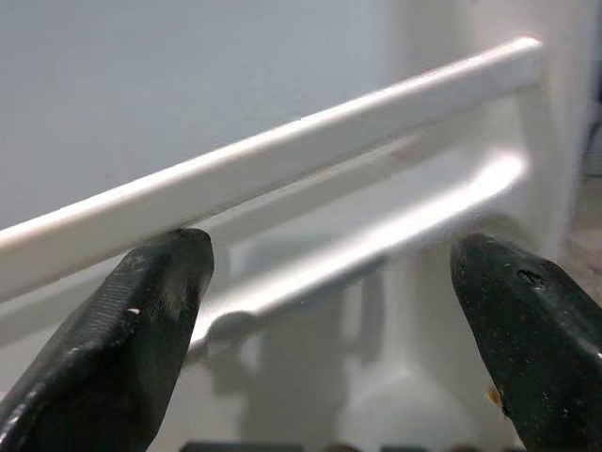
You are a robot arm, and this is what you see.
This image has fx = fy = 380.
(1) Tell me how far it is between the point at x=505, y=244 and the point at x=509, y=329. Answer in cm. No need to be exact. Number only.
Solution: 2
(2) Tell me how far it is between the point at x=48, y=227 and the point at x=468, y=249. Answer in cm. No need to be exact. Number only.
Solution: 10
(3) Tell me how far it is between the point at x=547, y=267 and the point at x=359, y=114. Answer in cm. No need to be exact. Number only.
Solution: 7
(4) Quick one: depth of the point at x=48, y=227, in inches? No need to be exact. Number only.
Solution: 4
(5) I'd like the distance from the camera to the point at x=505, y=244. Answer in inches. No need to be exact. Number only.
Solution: 4
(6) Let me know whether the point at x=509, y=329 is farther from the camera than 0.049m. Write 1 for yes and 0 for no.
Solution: 1
